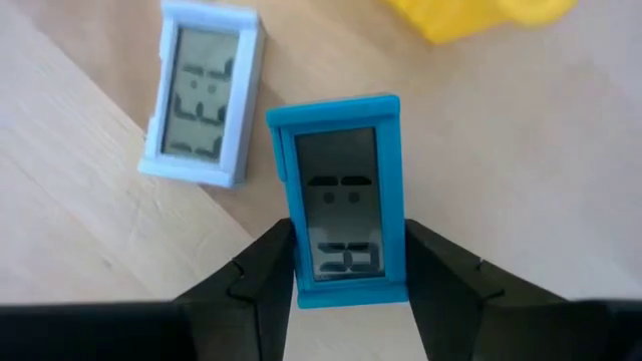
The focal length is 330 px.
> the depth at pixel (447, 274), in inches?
roughly 2.8 inches
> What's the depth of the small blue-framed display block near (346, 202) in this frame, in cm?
roughly 9.3 centimetres
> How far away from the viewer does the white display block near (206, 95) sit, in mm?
roughly 115 millimetres
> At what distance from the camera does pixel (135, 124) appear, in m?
roughly 0.129 metres
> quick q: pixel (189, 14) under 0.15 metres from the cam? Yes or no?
yes
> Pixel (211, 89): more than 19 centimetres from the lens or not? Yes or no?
no
